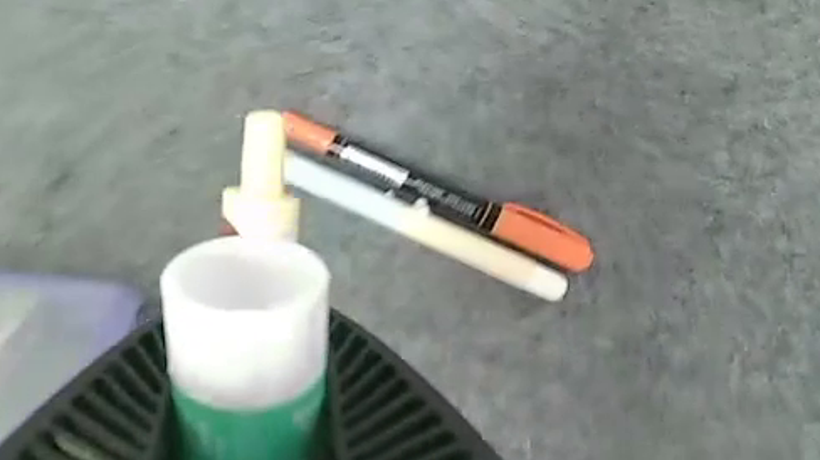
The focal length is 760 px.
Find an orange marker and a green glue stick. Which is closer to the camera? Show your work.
Orange marker: at (513, 224), depth: about 30.2 cm
Green glue stick: at (244, 299), depth: about 10.4 cm
Depths: 10.4 < 30.2
Closer: green glue stick
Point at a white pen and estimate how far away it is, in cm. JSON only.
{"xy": [412, 222], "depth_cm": 30.6}
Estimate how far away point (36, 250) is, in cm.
31.7
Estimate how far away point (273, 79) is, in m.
0.324
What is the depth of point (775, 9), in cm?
31.5
